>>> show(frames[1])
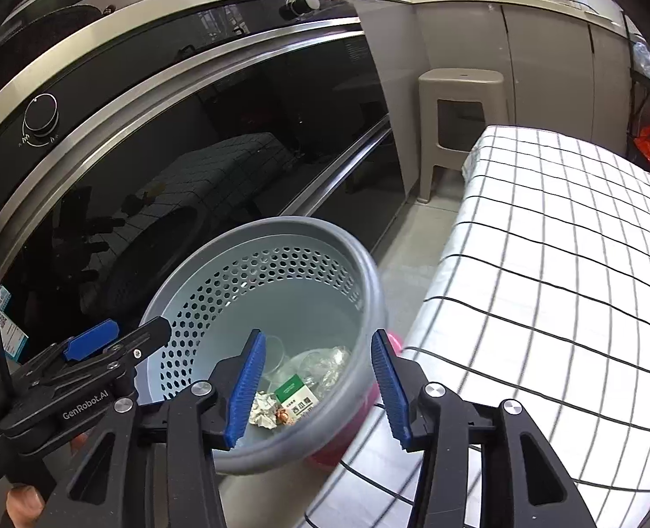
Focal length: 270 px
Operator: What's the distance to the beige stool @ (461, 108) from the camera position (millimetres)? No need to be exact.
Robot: About 628 mm.
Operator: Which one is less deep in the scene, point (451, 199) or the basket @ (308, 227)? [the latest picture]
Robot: The basket @ (308, 227).
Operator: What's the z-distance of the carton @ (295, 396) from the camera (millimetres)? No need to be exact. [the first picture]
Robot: About 363 mm.
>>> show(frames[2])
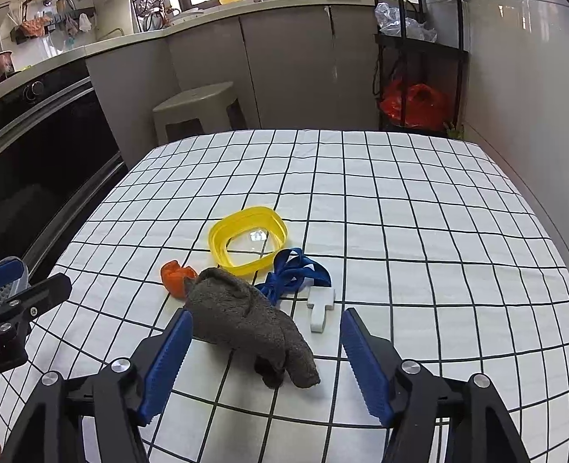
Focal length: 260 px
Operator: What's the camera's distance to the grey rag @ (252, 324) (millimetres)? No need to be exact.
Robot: About 127 mm.
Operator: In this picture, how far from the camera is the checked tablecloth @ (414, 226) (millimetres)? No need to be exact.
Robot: About 248 mm.
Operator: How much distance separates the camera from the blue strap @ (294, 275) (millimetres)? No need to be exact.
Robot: About 205 mm.
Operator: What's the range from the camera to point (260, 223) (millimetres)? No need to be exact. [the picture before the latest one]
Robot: About 307 mm.
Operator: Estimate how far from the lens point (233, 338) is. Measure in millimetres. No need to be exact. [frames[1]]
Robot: About 362 mm.
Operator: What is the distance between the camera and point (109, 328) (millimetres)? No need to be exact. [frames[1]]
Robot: About 172 mm.
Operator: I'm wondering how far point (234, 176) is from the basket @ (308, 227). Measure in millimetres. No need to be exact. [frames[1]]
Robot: About 164 mm.
